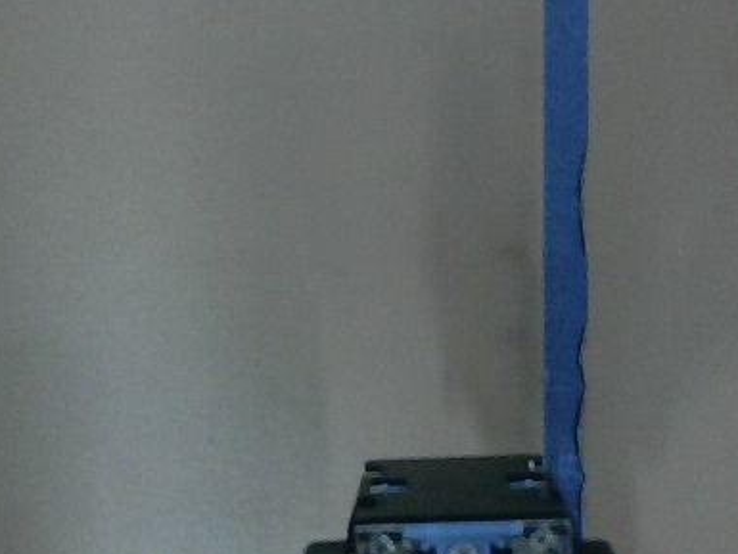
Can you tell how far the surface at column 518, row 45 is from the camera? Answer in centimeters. 20.2cm.
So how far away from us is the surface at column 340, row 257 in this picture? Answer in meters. 0.208m.
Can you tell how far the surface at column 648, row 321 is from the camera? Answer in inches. 7.9in.
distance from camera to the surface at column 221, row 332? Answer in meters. 0.211m.
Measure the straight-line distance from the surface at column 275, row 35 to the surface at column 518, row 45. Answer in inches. 2.2in.
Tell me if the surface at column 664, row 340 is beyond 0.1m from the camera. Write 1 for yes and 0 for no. 1
